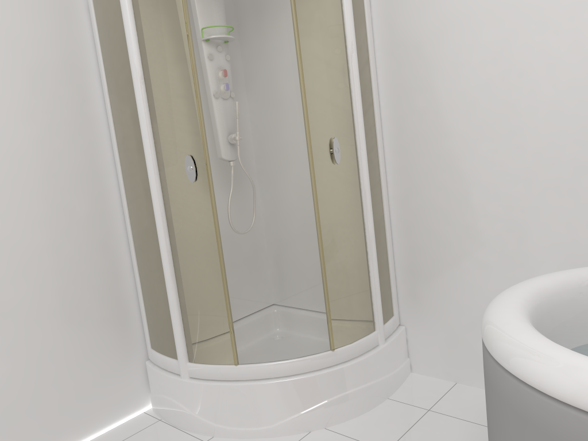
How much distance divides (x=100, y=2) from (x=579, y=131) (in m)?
1.93

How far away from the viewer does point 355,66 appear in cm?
210

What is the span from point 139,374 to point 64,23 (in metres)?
1.60

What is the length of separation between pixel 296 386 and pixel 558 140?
137 centimetres

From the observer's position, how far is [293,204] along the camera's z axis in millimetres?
2790

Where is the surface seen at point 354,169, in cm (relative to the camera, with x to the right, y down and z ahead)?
(25, -21, 214)

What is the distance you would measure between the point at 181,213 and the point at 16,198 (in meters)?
0.65

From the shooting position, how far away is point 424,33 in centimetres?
213

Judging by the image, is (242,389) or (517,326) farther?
(242,389)

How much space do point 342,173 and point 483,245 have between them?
66 cm

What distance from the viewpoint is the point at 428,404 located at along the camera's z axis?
2.19m

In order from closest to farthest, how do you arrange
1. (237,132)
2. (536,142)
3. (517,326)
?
1. (517,326)
2. (536,142)
3. (237,132)

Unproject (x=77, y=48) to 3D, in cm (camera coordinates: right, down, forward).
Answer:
(-93, -74, 218)

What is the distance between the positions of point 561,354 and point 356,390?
1173 mm

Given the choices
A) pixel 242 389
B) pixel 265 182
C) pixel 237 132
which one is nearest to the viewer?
pixel 242 389

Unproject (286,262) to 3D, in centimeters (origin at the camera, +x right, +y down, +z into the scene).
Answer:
(-4, 24, 291)

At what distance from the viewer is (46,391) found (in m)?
2.10

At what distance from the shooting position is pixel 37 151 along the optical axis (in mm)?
2060

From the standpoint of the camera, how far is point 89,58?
2.22 m

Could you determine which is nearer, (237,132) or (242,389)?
(242,389)

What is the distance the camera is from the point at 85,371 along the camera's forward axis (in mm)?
2218

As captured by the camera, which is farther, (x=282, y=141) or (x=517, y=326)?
(x=282, y=141)

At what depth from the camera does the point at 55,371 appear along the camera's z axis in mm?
2124
